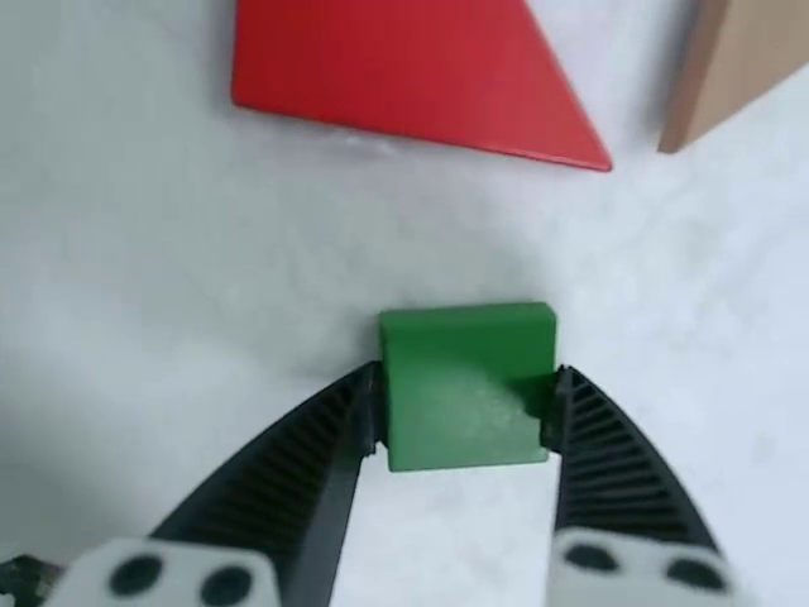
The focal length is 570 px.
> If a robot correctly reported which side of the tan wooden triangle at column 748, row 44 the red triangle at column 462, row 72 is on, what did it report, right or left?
left
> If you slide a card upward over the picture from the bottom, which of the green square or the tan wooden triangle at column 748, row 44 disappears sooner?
the green square
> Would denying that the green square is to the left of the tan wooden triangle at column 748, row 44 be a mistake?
yes
